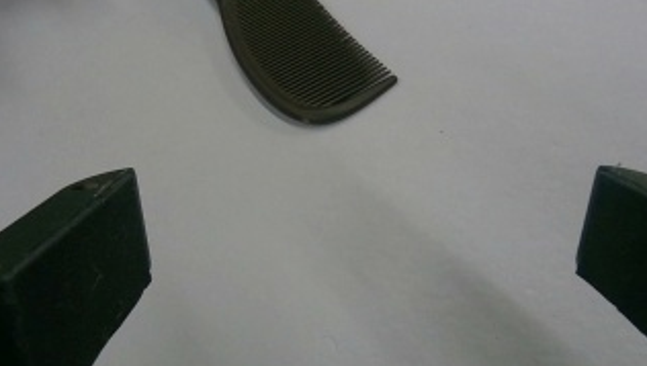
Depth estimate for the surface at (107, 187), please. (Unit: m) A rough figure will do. 0.08 m
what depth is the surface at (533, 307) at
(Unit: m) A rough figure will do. 0.13 m
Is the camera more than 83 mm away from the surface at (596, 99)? yes
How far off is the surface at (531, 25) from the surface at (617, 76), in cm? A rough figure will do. 4 cm
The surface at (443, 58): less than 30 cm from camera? yes
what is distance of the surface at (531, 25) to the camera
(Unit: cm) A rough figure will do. 19 cm
